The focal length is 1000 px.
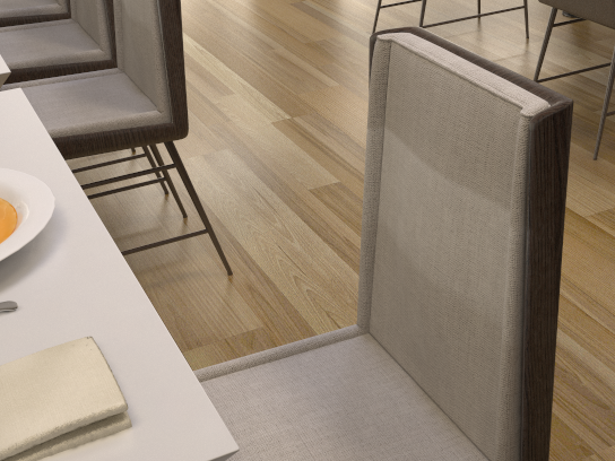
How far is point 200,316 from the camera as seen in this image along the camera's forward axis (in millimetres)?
2415

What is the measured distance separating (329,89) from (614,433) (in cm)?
211

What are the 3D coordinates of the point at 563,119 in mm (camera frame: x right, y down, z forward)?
(262, -114, 1006)

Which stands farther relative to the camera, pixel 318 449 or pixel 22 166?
pixel 22 166

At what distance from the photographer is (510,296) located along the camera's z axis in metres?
1.07

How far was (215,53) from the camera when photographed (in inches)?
167

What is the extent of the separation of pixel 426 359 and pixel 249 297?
1.21 m

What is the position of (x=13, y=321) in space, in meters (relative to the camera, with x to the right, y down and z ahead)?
(-0.28, 0.09, 1.01)

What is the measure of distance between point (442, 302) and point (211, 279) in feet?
4.62

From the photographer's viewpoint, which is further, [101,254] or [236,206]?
[236,206]

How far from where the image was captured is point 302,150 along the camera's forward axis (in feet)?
10.6

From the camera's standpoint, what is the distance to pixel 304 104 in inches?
142

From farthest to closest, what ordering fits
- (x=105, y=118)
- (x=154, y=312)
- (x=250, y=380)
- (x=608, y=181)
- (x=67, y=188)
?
1. (x=608, y=181)
2. (x=105, y=118)
3. (x=250, y=380)
4. (x=67, y=188)
5. (x=154, y=312)

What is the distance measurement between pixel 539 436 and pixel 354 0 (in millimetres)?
3923

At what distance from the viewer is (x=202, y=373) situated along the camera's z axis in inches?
54.5

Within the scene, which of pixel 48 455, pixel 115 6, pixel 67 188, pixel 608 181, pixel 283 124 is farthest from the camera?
pixel 283 124

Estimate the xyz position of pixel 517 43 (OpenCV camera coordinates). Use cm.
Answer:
(86, -77, 406)

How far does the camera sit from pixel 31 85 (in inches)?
101

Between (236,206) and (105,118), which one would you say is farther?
(236,206)

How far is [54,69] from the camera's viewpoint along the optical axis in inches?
108

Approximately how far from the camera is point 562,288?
2.37 metres

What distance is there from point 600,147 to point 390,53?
78.2 inches

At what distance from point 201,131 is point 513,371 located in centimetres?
248
